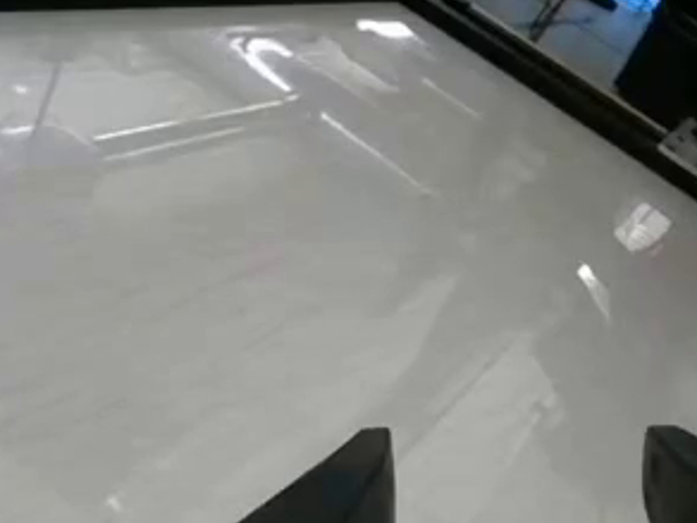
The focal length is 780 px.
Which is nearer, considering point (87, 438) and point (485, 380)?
point (87, 438)

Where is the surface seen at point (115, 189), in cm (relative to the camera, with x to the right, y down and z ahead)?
(-9.7, -2.9, 34.4)

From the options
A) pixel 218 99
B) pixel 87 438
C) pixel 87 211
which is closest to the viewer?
pixel 87 438

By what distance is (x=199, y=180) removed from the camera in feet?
1.225

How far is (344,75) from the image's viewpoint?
0.562 meters

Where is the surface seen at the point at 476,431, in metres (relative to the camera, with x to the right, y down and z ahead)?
(0.051, 0.067, 0.299)

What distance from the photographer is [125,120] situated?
1.291 ft

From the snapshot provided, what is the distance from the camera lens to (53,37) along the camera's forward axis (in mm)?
439

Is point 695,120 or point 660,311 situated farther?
point 695,120

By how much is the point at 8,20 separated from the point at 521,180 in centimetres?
32.0

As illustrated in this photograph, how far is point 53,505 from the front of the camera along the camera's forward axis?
215mm

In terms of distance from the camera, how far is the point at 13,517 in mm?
209

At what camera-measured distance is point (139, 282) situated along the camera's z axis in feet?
0.986

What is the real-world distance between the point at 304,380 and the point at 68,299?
0.282ft

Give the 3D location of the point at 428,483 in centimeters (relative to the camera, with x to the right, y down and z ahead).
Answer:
(2.8, 7.8, 26.5)

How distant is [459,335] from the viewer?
349 mm

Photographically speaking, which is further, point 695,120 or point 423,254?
point 695,120

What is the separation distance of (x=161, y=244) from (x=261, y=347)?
0.214 ft

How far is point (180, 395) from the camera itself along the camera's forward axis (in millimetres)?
261

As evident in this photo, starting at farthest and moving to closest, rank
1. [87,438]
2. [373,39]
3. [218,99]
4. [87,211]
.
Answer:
[373,39]
[218,99]
[87,211]
[87,438]

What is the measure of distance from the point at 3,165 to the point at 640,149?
1.780 ft

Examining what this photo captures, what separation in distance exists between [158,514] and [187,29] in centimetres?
36.7

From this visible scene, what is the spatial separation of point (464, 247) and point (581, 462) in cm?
15.1
